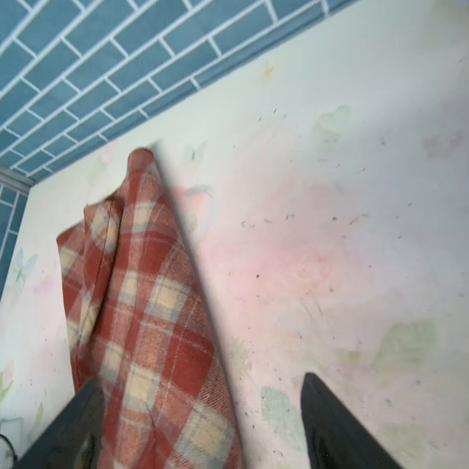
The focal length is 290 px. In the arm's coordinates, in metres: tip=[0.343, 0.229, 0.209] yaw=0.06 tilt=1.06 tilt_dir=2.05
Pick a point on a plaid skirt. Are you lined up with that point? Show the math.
Plaid skirt: at (144, 312)
Going straight down, the gripper lands at: (336, 380)
Offset right in the picture ≈ -0.193 m
Offset up in the picture ≈ 0.068 m
Picture right, in the arm's axes = (cos(yaw), sin(yaw)) = (cos(0.06), sin(0.06)) = (0.998, 0.060)
Picture up, in the arm's axes = (-sin(yaw), cos(yaw)) = (-0.060, 0.998)
Move = offset right · picture right + offset up · picture up = -0.193 · (0.998, 0.060) + 0.068 · (-0.060, 0.998) = (-0.197, 0.056) m
Goal = tip + move = (0.343, 0.229) + (-0.197, 0.056) = (0.146, 0.285) m
Distance to move = √((-0.197)² + 0.056²) = 0.205 m
Lined up (within 0.02 m)? 0.205 ≥ 0.02, so no
